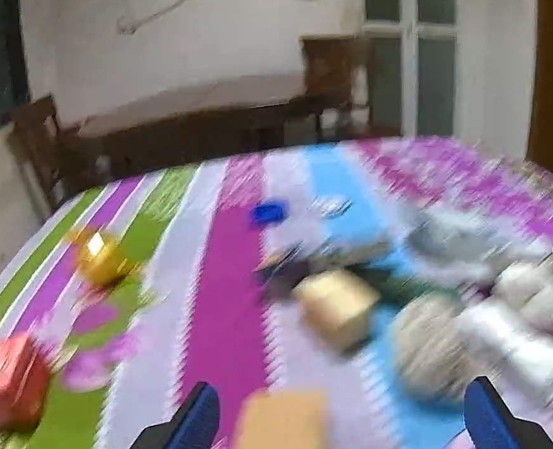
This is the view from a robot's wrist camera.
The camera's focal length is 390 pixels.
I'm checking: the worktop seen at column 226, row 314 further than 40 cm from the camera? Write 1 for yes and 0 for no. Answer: 0
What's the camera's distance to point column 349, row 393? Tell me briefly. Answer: Maybe 20.2 cm.
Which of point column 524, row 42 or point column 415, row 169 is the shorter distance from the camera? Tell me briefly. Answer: Looks like point column 415, row 169.
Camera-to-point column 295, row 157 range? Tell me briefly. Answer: Roughly 63.1 cm.
